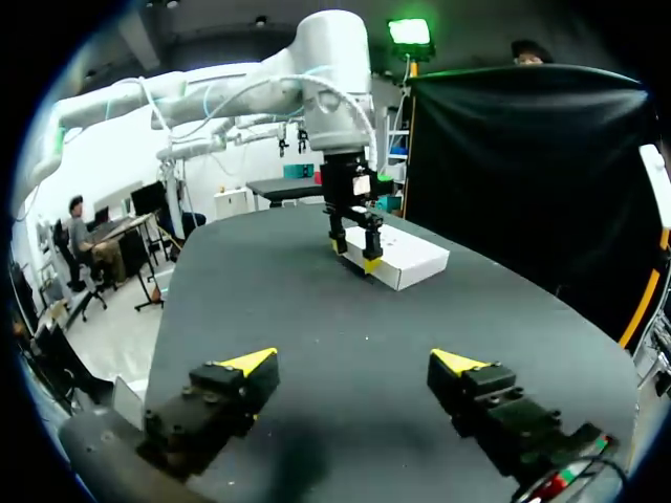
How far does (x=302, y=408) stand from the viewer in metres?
0.172

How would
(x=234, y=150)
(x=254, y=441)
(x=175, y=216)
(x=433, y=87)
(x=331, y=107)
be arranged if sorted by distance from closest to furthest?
(x=254, y=441) → (x=331, y=107) → (x=433, y=87) → (x=175, y=216) → (x=234, y=150)

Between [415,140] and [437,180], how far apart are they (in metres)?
0.289

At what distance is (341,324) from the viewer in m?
0.281

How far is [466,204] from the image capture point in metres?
0.864

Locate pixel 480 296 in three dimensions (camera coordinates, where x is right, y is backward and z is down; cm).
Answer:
(22.9, -33.5, 5.0)

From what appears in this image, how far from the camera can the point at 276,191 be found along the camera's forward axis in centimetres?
134.6

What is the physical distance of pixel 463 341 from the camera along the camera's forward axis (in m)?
0.247

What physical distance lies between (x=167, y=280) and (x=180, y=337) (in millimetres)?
1590

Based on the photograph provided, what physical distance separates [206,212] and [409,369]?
10.979 feet

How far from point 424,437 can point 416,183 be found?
1211 mm

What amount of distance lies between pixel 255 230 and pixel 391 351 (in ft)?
1.803

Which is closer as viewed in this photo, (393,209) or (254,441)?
(254,441)

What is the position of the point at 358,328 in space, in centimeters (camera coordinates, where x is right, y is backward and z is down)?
(1.0, -27.4, 7.8)

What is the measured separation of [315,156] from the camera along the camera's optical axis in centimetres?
311.0

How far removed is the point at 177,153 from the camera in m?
1.062

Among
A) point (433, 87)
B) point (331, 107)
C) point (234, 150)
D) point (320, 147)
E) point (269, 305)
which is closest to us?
point (331, 107)

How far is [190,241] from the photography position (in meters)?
0.555

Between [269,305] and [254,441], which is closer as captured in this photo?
[254,441]

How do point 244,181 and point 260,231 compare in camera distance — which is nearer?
point 260,231

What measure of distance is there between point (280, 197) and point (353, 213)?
1215mm

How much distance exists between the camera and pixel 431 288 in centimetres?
35.7

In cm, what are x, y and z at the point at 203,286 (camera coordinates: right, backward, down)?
(-27.3, -34.4, 3.5)
